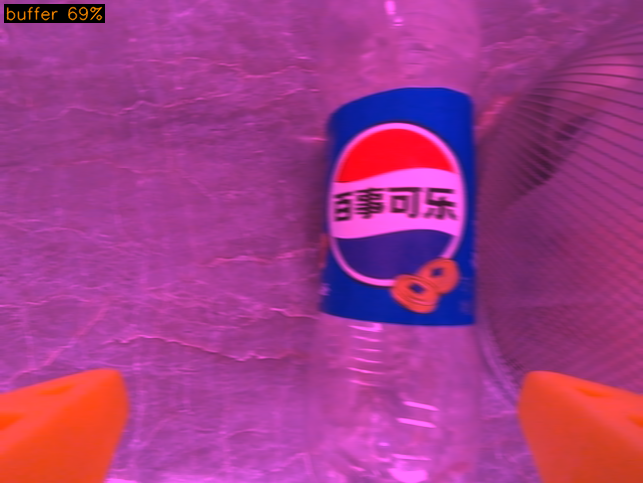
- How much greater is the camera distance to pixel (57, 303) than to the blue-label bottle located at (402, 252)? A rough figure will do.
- Depth difference is 35 mm.
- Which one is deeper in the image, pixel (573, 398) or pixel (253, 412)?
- Pixel (253, 412) is deeper.
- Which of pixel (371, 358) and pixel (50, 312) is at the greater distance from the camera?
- Pixel (50, 312) is more distant.
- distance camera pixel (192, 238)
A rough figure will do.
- 171 mm from the camera.
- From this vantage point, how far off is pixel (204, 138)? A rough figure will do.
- Somewhere near 174 mm.
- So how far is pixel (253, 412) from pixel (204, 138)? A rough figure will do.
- I get 122 mm.
